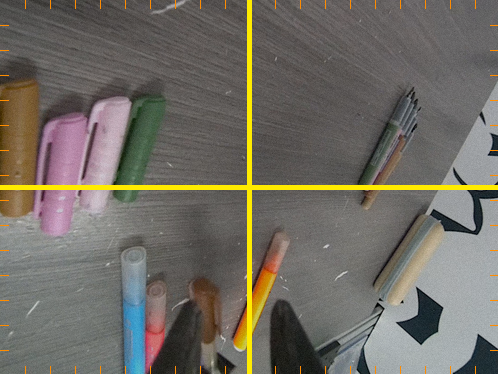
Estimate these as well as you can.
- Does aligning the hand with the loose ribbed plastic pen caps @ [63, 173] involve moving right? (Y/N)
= N.
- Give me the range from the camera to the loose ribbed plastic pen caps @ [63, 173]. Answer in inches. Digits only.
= 5.7
